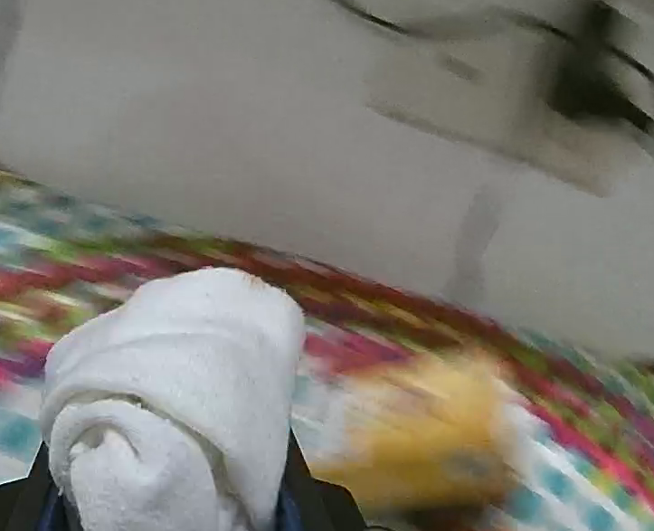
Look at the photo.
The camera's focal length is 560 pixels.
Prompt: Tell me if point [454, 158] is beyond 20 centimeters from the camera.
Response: Yes

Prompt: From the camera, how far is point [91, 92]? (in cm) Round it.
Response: 36

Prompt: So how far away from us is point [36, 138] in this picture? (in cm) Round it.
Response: 38

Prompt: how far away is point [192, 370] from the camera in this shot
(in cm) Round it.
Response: 9

